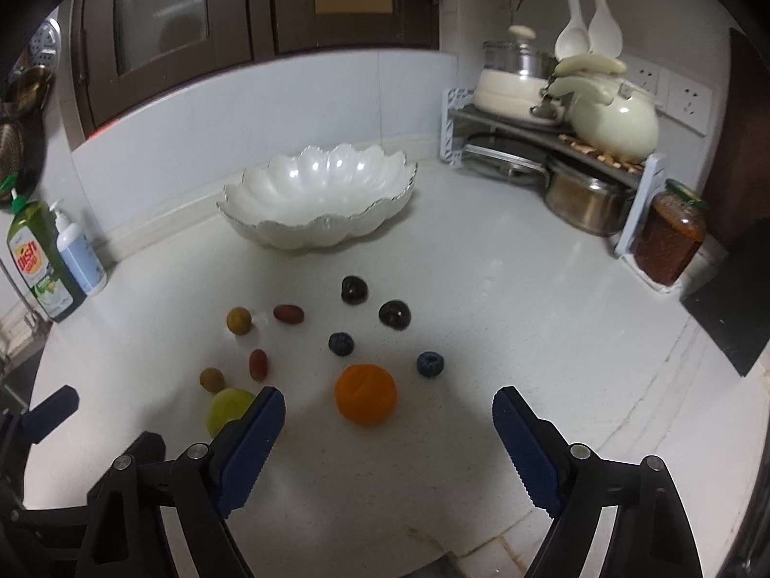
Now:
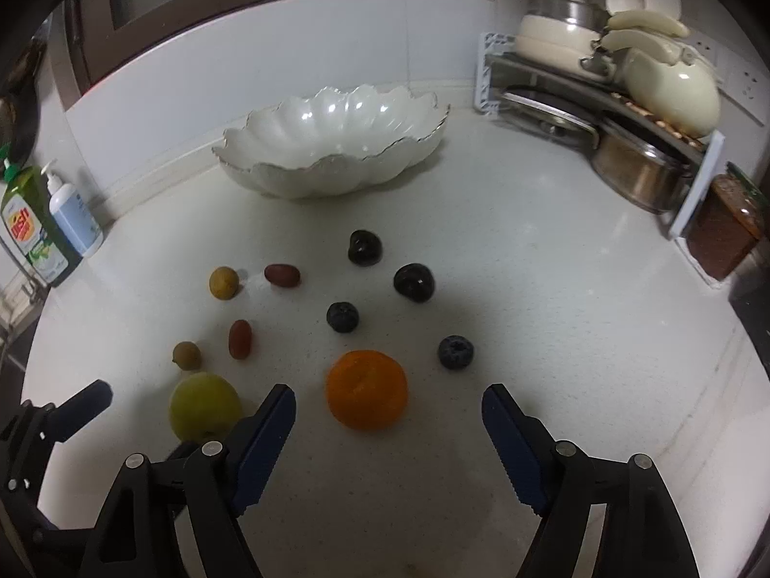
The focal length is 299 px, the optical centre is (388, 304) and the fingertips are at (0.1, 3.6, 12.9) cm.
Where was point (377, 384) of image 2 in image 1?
[373, 388]
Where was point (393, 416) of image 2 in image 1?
[386, 413]
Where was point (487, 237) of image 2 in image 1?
[453, 274]
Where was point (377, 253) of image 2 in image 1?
[364, 293]
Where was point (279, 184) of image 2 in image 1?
[280, 238]
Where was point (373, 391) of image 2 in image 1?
[370, 394]
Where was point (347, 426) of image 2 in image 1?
[353, 422]
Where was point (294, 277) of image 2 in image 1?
[299, 315]
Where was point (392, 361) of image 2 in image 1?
[383, 370]
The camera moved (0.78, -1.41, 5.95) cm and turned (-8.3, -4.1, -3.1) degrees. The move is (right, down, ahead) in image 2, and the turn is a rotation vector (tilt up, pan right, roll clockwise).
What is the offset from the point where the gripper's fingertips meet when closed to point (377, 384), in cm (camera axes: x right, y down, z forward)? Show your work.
Same point in image 1: (373, 388)
Lens distortion: small
Corrected for the turn = (373, 388) rotated by (8.3, 4.1, 3.1) degrees = (391, 342)
Parallax in y = 342 − 384 = -42 px
Pixels from centre = 342 − 304 = 38 px
Depth = (focal length × move down − pixels from centre × move ahead) / parallax = (299 × (-1.41) − 38 × 5.95) / (-42) = (-421.59 − 226.1) / (-42) = -647.69 / (-42) = 15.4 cm
Right of the camera = (x − centre x) × depth / focal length = (377 − 388) × 15.4 / 299 = -0.6 cm
Down from the camera = (y − centre y) × depth / focal length = (384 − 304) × 15.4 / 299 = 4.1 cm
Offset = (right, down, depth) − fingertips = (-0.6, 4.1, 15.4) − (0.1, 3.6, 12.9) = (-0.7, 0.5, 2.5) cm
Between the fingers? no
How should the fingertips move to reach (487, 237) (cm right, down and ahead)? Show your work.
Same point in image 1: (453, 274)
Lens distortion: small
Corrected for the turn = (453, 274) rotated by (8.3, 4.1, 3.1) degrees = (481, 233)
Parallax in x = 481 − 487 = -6 px, too small to triangulate
Depth ≈ 25.3 cm
Right of the camera ≈ 8.9 cm
Down from the camera ≈ -6.0 cm
Offset = (right, down, depth) − fingertips = (8.9, -6.0, 25.3) − (0.1, 3.6, 12.9) = (8.8, -9.6, 12.4) cm
Between the fingers? no
